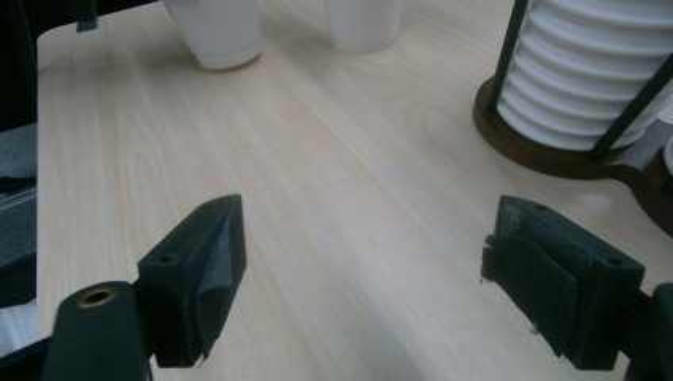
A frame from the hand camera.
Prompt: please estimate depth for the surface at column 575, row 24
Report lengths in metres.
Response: Approximately 0.159 m

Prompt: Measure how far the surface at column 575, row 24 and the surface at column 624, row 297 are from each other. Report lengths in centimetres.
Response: Approximately 14.7 cm

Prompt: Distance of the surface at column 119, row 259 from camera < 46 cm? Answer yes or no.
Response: Yes

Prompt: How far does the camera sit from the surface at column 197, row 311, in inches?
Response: Approximately 2.7 in

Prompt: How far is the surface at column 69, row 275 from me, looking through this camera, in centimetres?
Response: Approximately 18.2 cm

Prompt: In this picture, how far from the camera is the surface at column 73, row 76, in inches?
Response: Approximately 12.6 in

